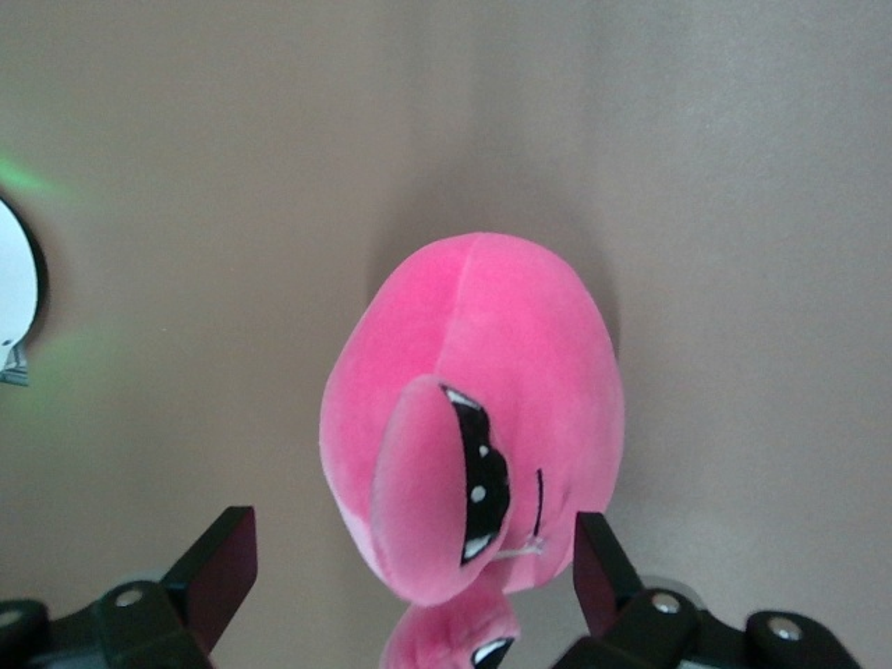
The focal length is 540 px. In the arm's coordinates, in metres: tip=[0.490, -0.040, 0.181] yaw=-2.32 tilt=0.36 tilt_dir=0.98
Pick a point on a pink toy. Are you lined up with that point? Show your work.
Pink toy: at (471, 428)
Where the gripper would land: (416, 544)
Error right in the picture ~ 0.020 m
Error up in the picture ~ 0.039 m
Picture right, in the arm's axes = (cos(yaw), sin(yaw)) = (cos(-2.32), sin(-2.32)) = (-0.681, -0.732)
Picture up, in the arm's axes = (-sin(yaw), cos(yaw)) = (0.732, -0.681)
Move = error right * picture right + error up * picture up = 0.020 * (-0.681, -0.732) + 0.039 * (0.732, -0.681) = (0.015, -0.041) m
New position = tip + move = (0.490, -0.040) + (0.015, -0.041) = (0.505, -0.081) m
Distance to move = sqrt(0.015**2 + (-0.041)**2) = 0.044 m
Lined up (within 0.02 m)? 0.044 >= 0.02, so no
